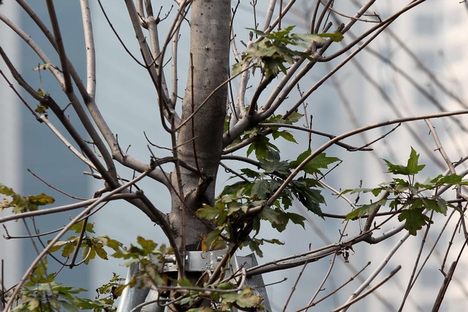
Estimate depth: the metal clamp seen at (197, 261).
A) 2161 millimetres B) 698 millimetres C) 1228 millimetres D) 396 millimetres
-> A) 2161 millimetres
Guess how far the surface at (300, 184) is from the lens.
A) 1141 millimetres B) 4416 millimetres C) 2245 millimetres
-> C) 2245 millimetres
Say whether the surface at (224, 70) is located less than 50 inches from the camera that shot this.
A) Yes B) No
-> B) No
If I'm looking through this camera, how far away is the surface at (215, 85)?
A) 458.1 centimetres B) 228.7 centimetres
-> B) 228.7 centimetres
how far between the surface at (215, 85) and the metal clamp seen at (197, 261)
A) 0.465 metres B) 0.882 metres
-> A) 0.465 metres
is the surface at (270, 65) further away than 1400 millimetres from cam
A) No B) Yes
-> B) Yes
